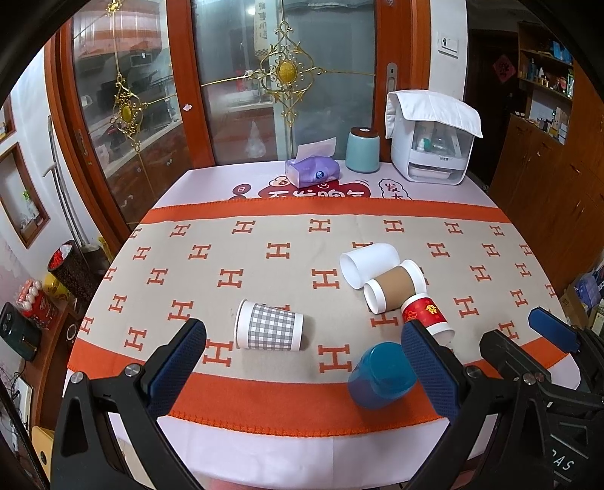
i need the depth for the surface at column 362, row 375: 21.1 centimetres.
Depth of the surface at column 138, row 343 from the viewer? 31.4 centimetres.
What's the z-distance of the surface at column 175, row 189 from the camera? 68.8 centimetres.
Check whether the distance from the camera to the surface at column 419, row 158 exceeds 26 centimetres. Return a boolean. True
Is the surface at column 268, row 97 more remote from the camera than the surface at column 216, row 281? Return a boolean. True
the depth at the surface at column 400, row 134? 59.6 centimetres.
